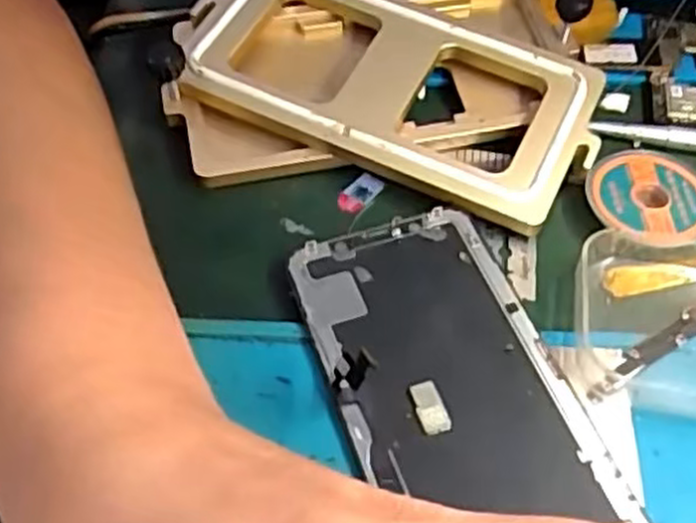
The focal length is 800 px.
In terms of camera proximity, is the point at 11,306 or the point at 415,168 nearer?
the point at 11,306

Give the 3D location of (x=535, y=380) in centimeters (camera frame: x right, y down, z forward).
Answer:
(5.7, 3.6, 23.9)

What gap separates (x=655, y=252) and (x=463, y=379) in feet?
0.281

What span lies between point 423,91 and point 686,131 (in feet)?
0.344

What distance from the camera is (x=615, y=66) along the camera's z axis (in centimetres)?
33.3

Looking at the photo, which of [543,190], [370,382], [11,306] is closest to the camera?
[11,306]

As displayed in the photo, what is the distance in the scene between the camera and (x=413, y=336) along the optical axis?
243 mm

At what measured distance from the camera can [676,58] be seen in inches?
13.18

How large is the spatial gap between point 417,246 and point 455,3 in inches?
4.87

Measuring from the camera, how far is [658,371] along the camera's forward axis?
0.242 m

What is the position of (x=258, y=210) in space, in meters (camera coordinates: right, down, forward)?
(-0.032, -0.019, 0.290)

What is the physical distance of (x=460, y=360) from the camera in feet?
0.789

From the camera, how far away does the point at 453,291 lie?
0.256 metres

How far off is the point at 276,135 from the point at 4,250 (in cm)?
12.2

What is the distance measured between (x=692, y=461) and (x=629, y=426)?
0.020 meters

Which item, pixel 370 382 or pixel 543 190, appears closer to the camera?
pixel 370 382

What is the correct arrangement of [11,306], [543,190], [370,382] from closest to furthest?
[11,306]
[370,382]
[543,190]

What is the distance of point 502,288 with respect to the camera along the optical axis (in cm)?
25.9

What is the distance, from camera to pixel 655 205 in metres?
0.278

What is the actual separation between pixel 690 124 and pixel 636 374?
123mm

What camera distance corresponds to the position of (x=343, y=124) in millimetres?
291

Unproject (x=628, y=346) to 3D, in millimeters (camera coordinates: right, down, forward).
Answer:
(89, 27, 249)
